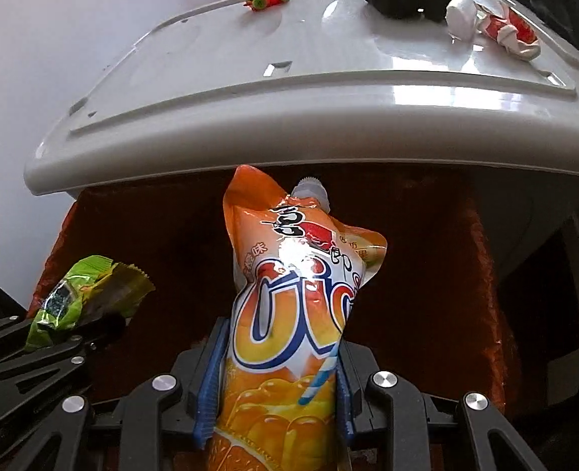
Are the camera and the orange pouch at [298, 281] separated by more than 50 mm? yes
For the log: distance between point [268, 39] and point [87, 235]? 277 mm or so.
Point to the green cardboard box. No green cardboard box in view, so I can't say.
